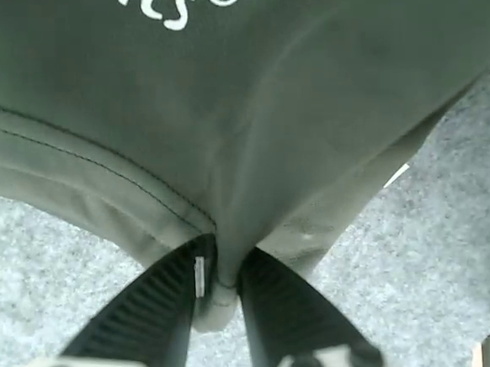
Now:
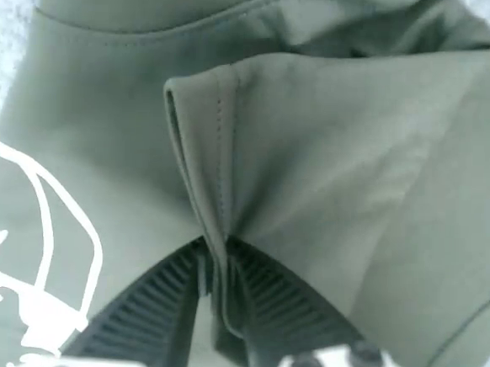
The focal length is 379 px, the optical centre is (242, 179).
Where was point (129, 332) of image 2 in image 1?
on the gripper
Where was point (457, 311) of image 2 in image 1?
out of view
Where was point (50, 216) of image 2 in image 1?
out of view
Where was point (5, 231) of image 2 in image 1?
out of view
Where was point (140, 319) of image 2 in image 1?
on the gripper
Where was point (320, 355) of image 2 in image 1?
on the gripper
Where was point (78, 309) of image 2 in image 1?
out of view
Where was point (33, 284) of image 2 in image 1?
out of view
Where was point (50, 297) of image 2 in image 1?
out of view
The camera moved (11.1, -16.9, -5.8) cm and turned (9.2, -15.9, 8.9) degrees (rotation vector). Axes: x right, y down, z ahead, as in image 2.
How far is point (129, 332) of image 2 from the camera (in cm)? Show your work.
In image 1: it moves with the camera, so can't triangulate
Depth by eye ≈ 8.7 cm
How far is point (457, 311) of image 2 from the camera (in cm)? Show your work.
In image 1: out of view, so can't triangulate
Depth by eye ≈ 15.5 cm
